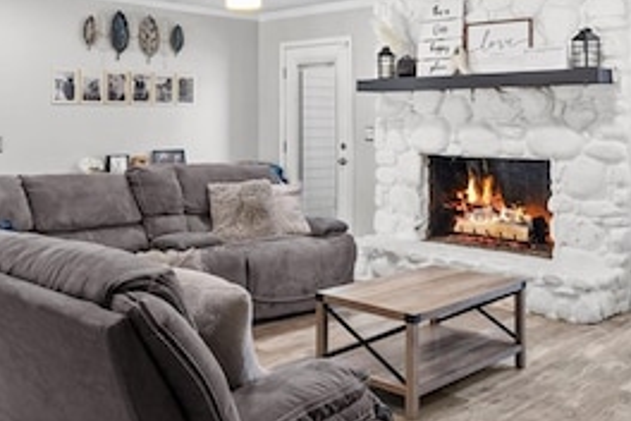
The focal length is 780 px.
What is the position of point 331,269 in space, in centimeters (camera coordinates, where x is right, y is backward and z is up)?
(9, -541, -39)

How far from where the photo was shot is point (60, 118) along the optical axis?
6114mm

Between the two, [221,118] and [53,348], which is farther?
[221,118]

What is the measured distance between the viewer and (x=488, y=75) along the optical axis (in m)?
5.54

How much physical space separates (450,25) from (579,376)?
115 inches

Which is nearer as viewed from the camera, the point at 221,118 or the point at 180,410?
the point at 180,410

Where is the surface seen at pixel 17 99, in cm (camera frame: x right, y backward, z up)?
(-233, -583, 87)

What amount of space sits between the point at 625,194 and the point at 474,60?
4.62 feet

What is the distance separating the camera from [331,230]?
18.4 ft

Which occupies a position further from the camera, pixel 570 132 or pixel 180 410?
pixel 570 132

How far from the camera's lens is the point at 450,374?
3729 mm

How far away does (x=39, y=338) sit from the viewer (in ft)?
6.22

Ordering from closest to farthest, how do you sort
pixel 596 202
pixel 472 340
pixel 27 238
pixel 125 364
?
pixel 125 364 < pixel 27 238 < pixel 472 340 < pixel 596 202

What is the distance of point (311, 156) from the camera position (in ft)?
24.6

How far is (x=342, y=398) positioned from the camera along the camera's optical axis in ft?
7.11

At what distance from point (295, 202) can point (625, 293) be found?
226 centimetres

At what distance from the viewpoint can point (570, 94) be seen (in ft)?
17.8

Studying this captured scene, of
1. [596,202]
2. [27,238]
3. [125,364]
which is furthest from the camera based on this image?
[596,202]

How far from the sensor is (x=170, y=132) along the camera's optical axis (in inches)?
275

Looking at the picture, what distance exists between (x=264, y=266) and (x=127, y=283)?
322 centimetres

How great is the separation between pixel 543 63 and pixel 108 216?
317cm

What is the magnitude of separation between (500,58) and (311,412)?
4.20 metres

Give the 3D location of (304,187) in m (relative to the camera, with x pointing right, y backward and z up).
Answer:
(-0.12, -7.54, 0.23)
